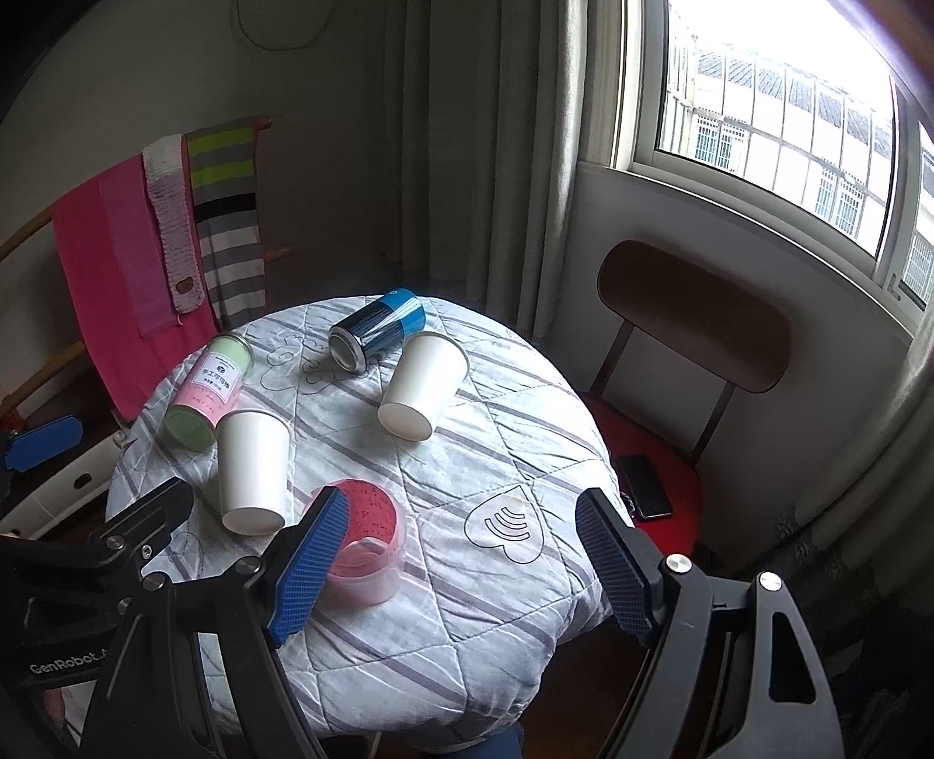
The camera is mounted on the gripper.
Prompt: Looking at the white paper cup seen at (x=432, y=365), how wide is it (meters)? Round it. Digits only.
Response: 0.06

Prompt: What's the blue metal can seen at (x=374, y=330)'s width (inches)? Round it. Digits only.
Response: 2

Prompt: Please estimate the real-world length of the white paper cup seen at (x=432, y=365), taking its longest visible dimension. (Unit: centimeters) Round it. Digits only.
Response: 10

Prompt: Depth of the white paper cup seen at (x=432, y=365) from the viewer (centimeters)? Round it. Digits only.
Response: 32

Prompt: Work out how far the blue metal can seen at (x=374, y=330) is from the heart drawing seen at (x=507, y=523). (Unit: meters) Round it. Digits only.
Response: 0.24

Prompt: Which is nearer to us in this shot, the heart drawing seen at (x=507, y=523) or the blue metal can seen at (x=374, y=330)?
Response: heart drawing

